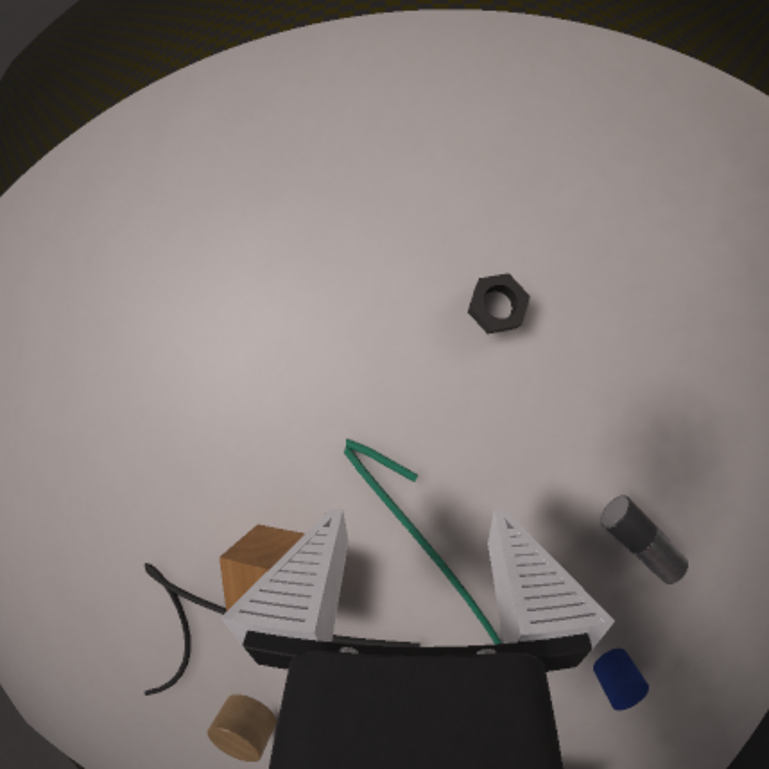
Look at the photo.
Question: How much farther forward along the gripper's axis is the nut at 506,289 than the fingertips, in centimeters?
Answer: That'd be 8.1 centimeters.

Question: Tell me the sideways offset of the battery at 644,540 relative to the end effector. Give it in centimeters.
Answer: Estimate: 12.1 centimeters right.

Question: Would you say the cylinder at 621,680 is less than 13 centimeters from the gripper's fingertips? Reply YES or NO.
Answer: NO.

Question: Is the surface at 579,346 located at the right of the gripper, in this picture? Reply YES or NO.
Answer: YES.

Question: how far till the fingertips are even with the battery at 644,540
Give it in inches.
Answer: 0.7 inches in the pointing direction.

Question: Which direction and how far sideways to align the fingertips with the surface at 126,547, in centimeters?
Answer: Should be 21.5 centimeters left.

